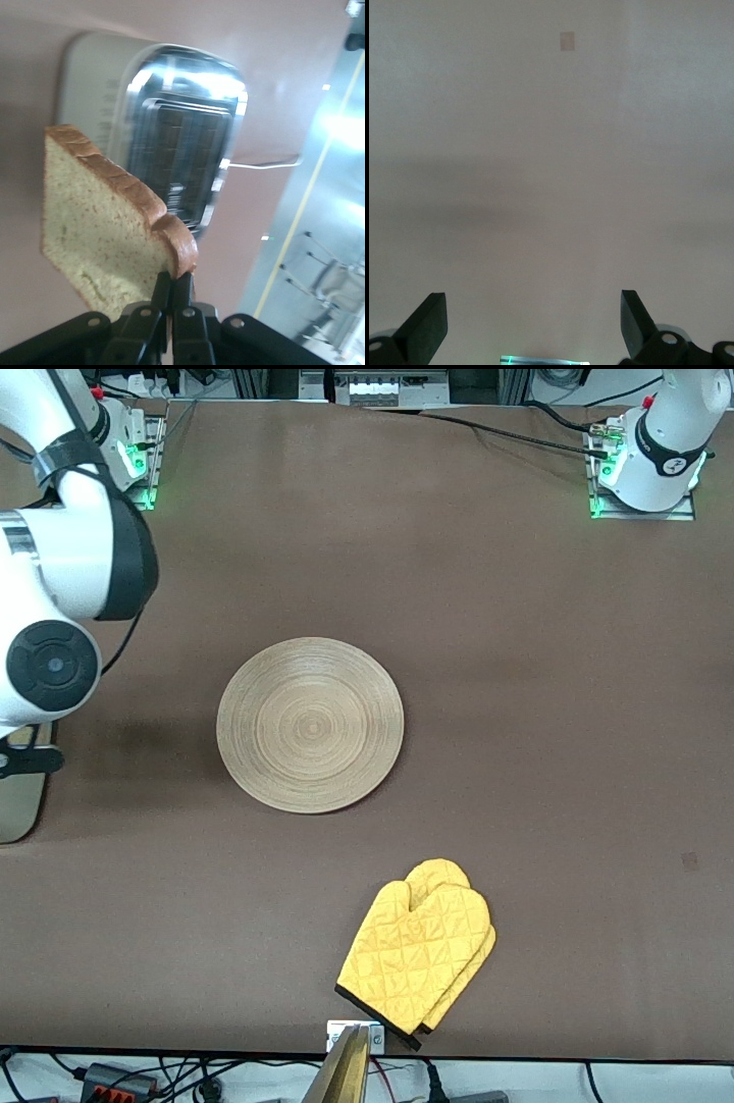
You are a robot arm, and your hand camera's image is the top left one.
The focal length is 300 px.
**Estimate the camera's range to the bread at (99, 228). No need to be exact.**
about 7 inches

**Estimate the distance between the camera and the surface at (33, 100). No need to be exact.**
about 15 inches

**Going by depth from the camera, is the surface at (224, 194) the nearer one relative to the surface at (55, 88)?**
no

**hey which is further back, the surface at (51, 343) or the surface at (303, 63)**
the surface at (303, 63)

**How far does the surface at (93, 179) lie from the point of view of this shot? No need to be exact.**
about 7 inches

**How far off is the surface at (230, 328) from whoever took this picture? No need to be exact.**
about 4 inches

